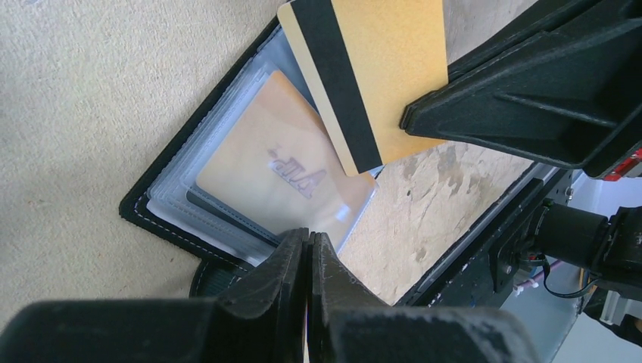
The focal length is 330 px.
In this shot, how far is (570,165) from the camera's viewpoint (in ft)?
0.462

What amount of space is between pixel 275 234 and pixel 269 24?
88mm

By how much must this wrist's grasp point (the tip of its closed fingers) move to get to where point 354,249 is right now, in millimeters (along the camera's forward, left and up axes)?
(58, -26, -17)

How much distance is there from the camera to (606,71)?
124 millimetres

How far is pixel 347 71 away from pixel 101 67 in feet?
0.272

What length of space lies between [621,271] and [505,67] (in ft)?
0.981

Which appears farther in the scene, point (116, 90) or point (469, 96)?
point (469, 96)

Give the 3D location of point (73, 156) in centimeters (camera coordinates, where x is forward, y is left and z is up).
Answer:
(10.4, 8.2, 0.9)

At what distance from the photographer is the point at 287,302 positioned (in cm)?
7.6

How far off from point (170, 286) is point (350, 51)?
0.389 feet

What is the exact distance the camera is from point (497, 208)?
13.30 inches

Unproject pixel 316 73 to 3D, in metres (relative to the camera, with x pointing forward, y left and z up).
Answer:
(0.124, 0.004, 0.042)

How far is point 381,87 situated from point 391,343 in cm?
11.6

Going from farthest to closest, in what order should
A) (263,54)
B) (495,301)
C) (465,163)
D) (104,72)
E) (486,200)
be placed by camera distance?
1. (495,301)
2. (486,200)
3. (465,163)
4. (263,54)
5. (104,72)

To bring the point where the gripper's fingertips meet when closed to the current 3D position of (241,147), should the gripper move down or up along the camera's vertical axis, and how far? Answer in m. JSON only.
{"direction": "up", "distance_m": 0.038}

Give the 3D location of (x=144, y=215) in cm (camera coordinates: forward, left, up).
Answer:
(11.7, 6.6, -1.1)

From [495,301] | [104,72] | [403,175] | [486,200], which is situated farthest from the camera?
[495,301]

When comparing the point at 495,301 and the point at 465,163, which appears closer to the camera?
the point at 465,163

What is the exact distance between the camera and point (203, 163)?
115mm

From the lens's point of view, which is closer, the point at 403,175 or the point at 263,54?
the point at 263,54

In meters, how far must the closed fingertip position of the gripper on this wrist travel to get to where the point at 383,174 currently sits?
0.077

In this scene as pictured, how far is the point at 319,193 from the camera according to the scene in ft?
0.504

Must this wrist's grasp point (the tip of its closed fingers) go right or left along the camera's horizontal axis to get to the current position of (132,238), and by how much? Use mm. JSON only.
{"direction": "left", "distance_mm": 65}

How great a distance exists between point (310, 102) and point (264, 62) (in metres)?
0.027

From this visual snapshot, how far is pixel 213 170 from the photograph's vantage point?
0.118 meters

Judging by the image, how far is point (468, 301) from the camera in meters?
0.340

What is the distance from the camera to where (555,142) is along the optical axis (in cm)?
14.6
